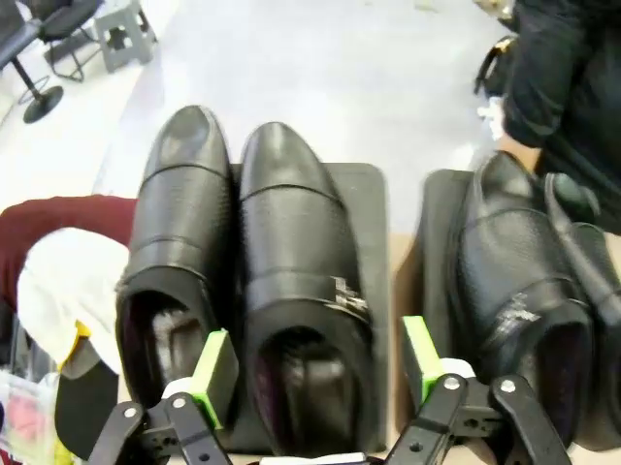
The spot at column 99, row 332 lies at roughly 0.737 m from the camera.
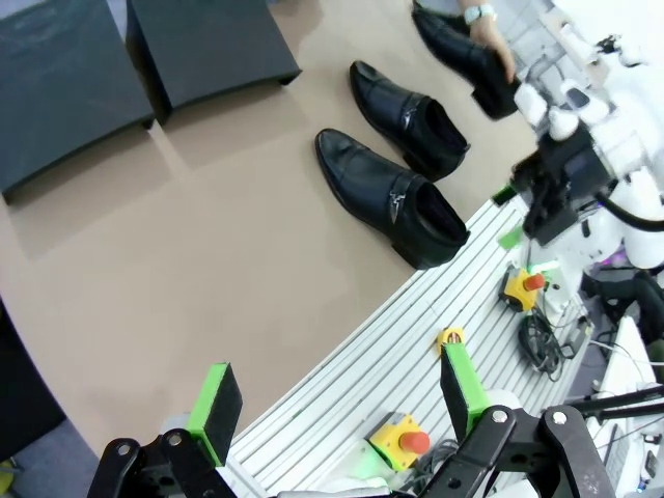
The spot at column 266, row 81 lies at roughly 0.497 m from the camera.
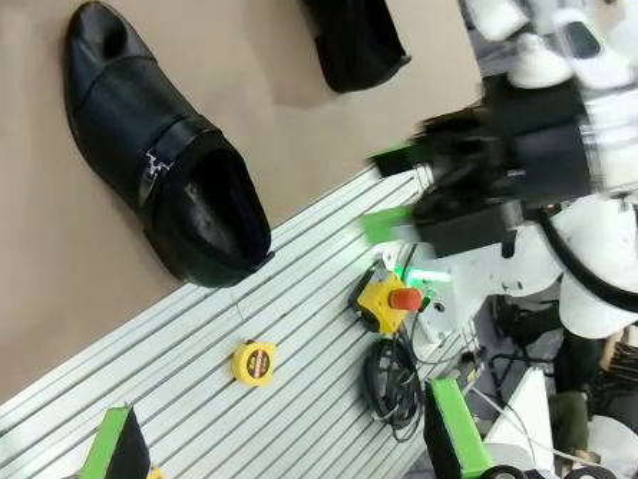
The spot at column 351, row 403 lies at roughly 0.849 m from the camera.
